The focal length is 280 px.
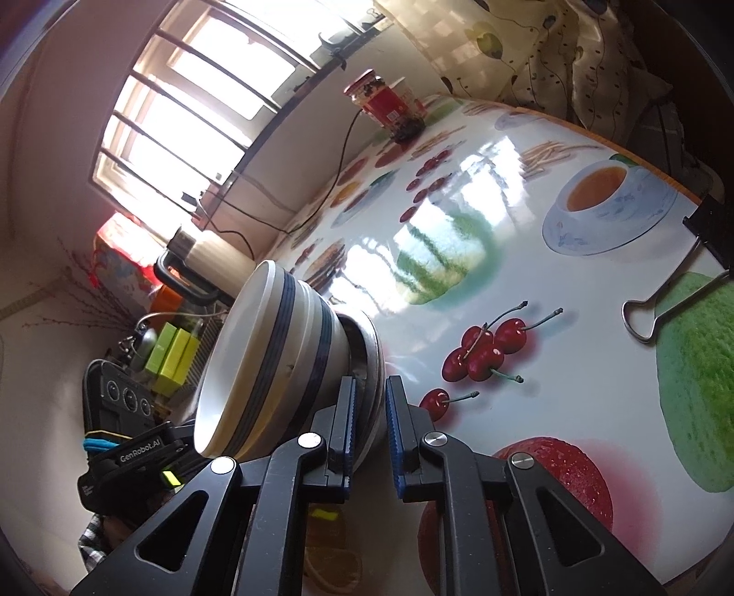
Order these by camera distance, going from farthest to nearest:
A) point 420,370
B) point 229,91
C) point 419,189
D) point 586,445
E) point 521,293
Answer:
point 229,91 → point 419,189 → point 420,370 → point 521,293 → point 586,445

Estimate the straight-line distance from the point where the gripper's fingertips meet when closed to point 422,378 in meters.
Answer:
0.036

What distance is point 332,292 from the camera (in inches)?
11.38

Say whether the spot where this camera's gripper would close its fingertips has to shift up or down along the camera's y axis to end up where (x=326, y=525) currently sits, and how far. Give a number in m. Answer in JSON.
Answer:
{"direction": "down", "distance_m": 0.093}

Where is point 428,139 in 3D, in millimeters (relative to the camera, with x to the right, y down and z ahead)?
(89, -248, 344)

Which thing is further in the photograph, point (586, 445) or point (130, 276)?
point (130, 276)

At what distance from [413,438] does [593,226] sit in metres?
0.138

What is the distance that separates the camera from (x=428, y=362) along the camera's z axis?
15.3cm

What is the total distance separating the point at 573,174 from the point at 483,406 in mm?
155

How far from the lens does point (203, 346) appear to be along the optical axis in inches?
26.04

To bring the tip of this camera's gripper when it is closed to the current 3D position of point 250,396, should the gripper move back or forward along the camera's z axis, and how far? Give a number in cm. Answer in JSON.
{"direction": "back", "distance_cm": 3.6}

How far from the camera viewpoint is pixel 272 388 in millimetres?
97

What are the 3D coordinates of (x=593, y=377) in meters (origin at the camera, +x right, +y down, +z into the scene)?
(0.089, 0.026, 0.082)

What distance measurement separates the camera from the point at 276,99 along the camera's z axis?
1.737 ft

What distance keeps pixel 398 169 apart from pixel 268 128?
1.446 feet

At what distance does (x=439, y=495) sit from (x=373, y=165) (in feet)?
1.636

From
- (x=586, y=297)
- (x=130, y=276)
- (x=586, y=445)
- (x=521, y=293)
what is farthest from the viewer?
(x=130, y=276)

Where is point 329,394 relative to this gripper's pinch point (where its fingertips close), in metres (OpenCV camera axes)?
(-0.016, -0.002, -0.016)

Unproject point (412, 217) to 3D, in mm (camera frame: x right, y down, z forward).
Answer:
(43, -88, 250)

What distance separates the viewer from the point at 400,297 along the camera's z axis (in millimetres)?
202

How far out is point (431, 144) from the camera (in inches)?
12.65

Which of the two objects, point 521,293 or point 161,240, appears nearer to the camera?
point 521,293

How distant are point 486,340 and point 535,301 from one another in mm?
31

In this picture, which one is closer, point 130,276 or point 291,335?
point 291,335

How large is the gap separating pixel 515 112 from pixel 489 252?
8.08 inches

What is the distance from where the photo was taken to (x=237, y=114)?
1.901 feet

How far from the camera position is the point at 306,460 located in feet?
0.230
